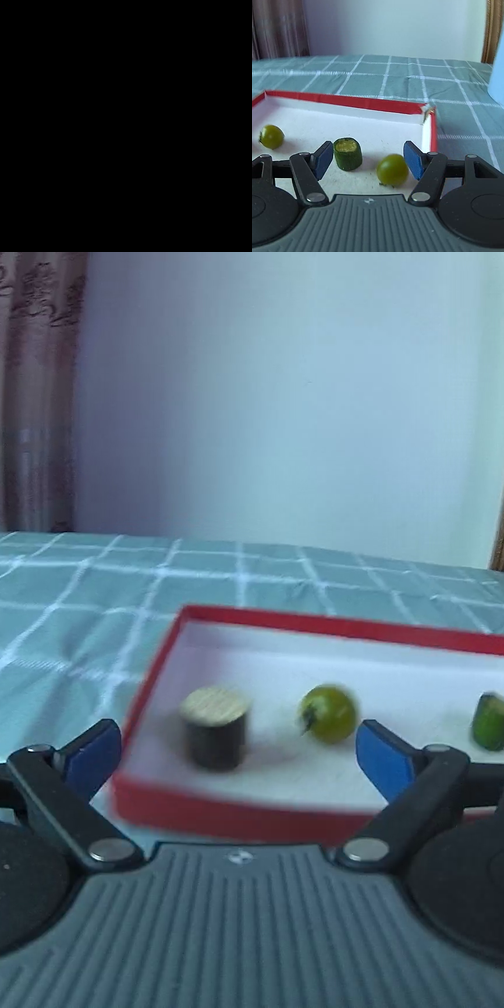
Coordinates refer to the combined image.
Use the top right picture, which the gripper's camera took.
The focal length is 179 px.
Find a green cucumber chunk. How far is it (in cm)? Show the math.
Position in the image: (347, 157)
Endpoints: (345, 137), (351, 171)
Apparent size = sqrt((351 - 345)^2 + (171 - 137)^2) = 35 px
Real size: about 4.1 cm
Distance = focal length * real size / apparent size = 179 * 4.1 / 35 = 21.0 cm
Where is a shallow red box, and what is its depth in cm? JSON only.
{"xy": [430, 133], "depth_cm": 21.7}
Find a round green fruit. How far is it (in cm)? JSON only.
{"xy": [272, 136], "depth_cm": 22.6}
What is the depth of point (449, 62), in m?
0.53
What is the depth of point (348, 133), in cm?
26.2
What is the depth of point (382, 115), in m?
0.28
